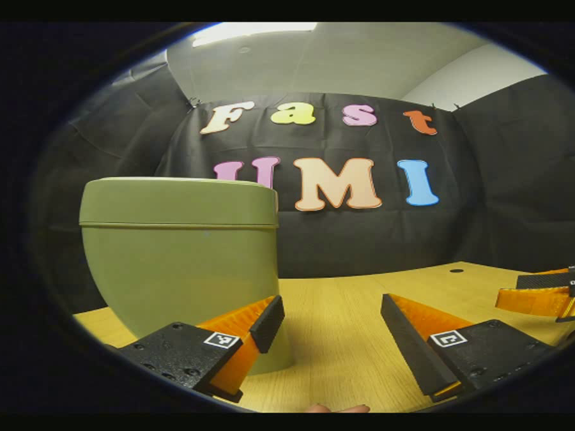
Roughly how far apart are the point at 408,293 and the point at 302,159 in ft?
2.347

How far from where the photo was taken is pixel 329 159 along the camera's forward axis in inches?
32.79

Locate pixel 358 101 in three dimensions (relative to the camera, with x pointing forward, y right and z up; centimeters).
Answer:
(88.5, 34.2, 71.8)

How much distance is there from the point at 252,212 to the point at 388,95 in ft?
8.755

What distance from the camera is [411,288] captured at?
48.9cm

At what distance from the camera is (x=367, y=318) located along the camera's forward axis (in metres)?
0.339

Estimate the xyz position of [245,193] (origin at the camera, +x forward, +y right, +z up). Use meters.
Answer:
(0.173, -0.037, 0.021)

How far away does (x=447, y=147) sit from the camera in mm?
762

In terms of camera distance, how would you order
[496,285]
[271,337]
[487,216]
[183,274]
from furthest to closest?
1. [487,216]
2. [496,285]
3. [183,274]
4. [271,337]

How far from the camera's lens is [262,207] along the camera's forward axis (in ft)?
0.596

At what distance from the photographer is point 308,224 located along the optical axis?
2.614ft

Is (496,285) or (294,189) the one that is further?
(294,189)

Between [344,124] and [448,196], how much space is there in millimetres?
652

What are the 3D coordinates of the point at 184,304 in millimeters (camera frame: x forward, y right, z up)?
(158, -105, -93)

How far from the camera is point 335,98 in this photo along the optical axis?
905mm

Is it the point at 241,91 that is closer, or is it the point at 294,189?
the point at 294,189

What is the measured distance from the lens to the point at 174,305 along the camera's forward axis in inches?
6.13

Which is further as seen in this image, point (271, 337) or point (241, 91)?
point (241, 91)

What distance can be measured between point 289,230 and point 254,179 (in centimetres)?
29.0

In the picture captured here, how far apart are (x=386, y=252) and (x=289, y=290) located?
0.439 metres

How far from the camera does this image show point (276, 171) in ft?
2.776

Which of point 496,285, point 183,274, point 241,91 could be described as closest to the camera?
point 183,274

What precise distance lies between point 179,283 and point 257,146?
2.775 ft
